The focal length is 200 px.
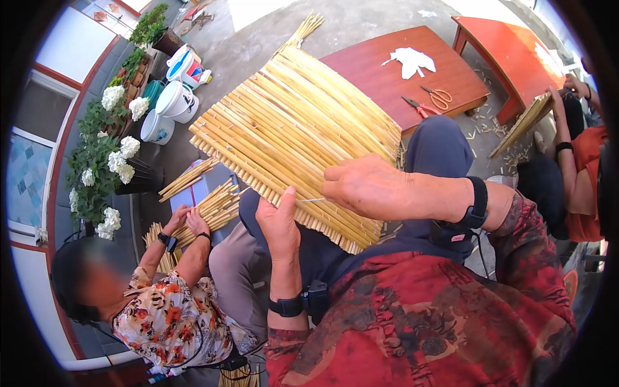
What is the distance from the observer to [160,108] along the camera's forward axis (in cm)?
97.7

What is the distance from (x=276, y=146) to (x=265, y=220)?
0.123 metres

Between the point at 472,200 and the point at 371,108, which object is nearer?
the point at 472,200

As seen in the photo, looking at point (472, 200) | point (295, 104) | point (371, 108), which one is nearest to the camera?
point (472, 200)

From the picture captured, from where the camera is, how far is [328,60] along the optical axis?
0.677 meters

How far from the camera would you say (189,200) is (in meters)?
0.811

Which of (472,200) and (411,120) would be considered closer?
(472,200)

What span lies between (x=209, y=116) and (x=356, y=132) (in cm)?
32.0

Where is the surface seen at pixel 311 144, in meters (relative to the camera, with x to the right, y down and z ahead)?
(0.002, -0.088, 0.363)

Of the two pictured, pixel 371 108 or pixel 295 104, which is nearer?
pixel 295 104

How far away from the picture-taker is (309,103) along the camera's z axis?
39.4cm

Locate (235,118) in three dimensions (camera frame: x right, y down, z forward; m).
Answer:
(-0.121, -0.120, 0.292)

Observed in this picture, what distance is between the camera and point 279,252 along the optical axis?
284 mm

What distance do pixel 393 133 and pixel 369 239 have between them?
0.315 meters

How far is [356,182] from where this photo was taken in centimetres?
21.3

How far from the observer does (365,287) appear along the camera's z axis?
0.283 m

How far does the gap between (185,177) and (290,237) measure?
2.571ft

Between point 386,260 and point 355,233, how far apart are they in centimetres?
8.3

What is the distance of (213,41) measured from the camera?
51.36 inches

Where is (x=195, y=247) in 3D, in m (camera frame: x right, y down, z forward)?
(-0.348, 0.170, 0.514)

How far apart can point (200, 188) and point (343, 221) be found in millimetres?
714

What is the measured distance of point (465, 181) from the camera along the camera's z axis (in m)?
0.186

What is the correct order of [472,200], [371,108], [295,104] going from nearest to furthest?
[472,200]
[295,104]
[371,108]
